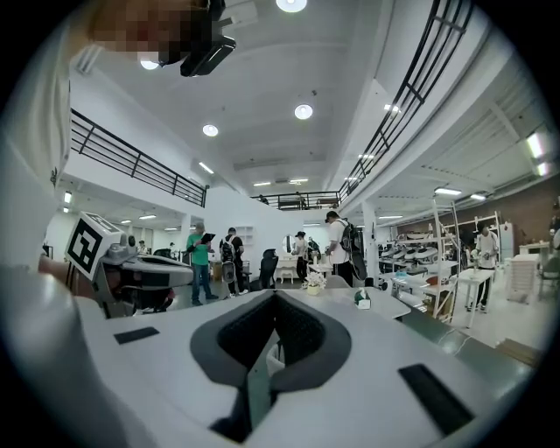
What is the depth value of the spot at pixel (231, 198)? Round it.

about 481 centimetres

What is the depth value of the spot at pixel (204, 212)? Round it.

about 498 centimetres

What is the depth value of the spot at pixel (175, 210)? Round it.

about 363 centimetres

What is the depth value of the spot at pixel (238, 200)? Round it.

about 474 centimetres

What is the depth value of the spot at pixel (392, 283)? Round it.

about 193 centimetres

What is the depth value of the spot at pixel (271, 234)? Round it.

about 443 centimetres

